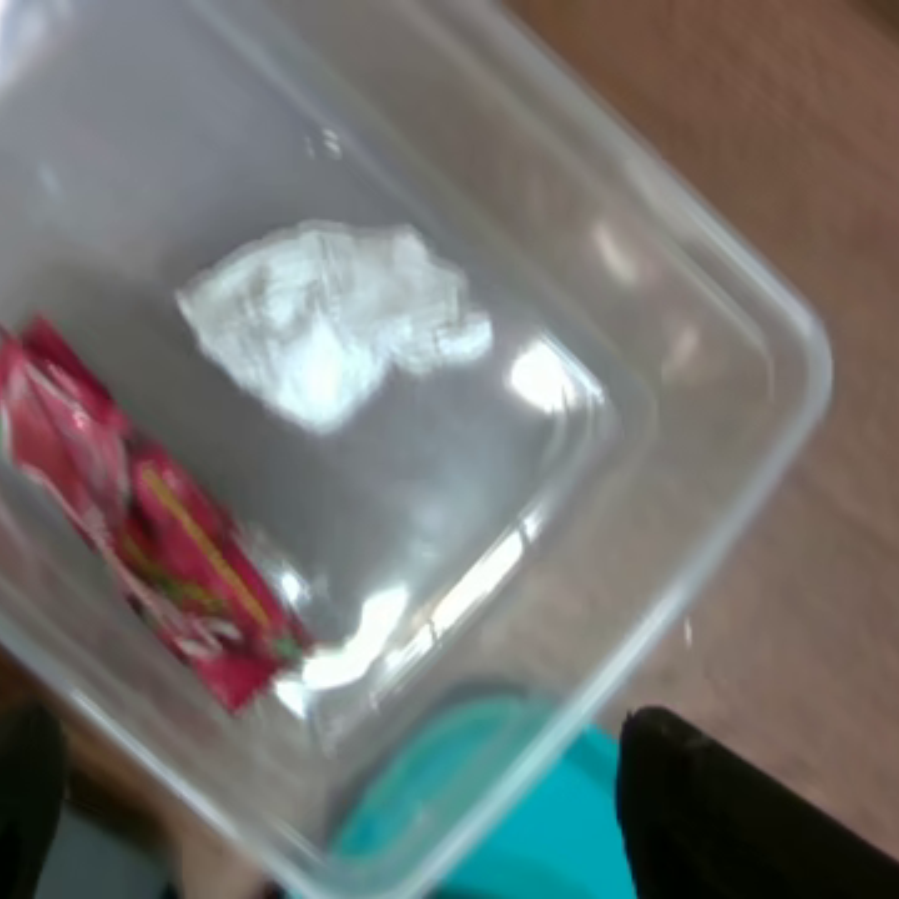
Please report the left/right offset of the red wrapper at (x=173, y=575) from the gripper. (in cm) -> Maybe 4.8 centimeters to the left.
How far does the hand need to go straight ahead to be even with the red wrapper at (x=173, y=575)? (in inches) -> 4.8 inches forward.
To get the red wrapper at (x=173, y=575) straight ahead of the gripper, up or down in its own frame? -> Move down.
